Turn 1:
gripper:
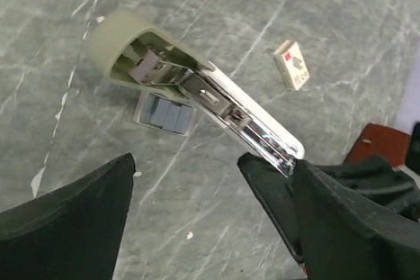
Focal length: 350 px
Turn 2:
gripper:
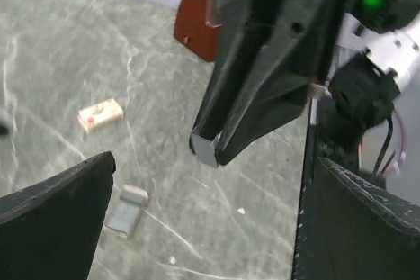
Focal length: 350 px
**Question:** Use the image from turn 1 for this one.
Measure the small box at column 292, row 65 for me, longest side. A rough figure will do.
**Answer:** 6 centimeters

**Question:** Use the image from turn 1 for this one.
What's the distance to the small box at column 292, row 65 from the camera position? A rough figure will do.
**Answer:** 42 centimeters

